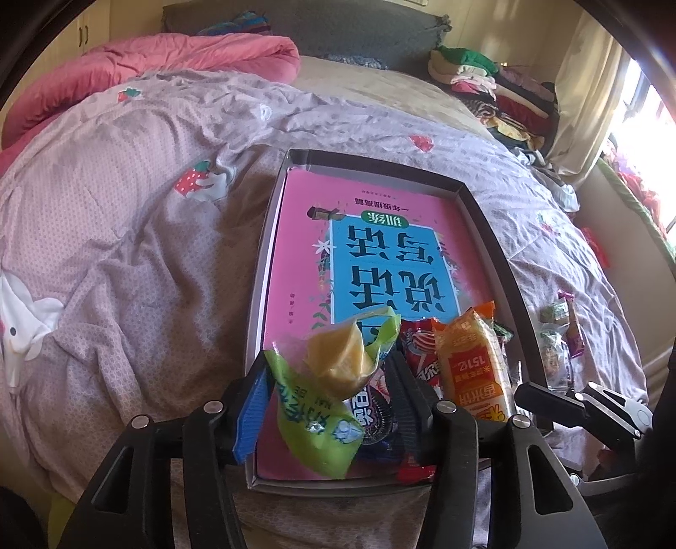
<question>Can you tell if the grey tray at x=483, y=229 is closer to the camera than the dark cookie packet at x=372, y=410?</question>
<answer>No</answer>
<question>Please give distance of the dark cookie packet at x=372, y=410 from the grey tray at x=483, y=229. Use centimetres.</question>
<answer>It's about 23.1 cm.</answer>
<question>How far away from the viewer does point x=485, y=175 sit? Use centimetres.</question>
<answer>It's roughly 39.6 cm from the lens.</answer>
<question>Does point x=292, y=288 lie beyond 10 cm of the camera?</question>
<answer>Yes</answer>
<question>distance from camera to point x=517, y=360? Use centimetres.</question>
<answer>Looks like 18.6 cm.</answer>
